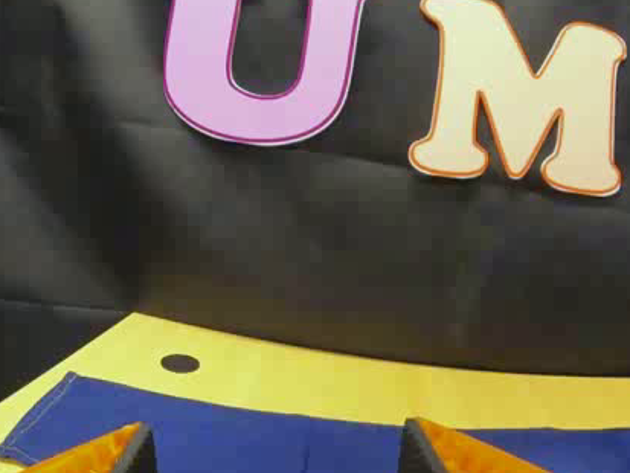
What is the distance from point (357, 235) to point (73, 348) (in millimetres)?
484

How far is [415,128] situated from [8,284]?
675 millimetres

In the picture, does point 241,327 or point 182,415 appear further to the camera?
point 241,327

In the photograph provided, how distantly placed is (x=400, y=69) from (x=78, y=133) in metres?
0.472

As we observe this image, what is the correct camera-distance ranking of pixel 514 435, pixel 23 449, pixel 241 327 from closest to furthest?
pixel 23 449 < pixel 514 435 < pixel 241 327

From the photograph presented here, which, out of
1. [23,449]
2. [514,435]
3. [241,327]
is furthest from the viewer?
[241,327]

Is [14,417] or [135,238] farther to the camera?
[135,238]

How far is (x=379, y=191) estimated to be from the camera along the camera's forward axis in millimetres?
646

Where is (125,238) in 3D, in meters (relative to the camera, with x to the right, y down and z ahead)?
(-0.278, 0.005, 0.680)

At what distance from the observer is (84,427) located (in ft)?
1.392

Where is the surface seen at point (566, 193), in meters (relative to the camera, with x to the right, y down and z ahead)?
(0.364, -0.068, 0.635)

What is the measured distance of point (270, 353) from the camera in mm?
678

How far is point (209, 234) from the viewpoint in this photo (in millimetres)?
671

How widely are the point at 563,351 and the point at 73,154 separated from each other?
82.7 centimetres

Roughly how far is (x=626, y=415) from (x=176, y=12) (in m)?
0.904

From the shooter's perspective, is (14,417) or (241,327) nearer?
(14,417)

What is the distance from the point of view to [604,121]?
1.998 ft

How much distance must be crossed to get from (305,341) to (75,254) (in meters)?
0.380

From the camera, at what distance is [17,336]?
2.221 feet

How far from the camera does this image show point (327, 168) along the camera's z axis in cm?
64.3

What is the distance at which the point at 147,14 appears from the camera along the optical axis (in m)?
0.608

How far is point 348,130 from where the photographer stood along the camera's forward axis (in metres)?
0.631

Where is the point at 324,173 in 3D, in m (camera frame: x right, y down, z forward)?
(0.013, -0.096, 0.644)
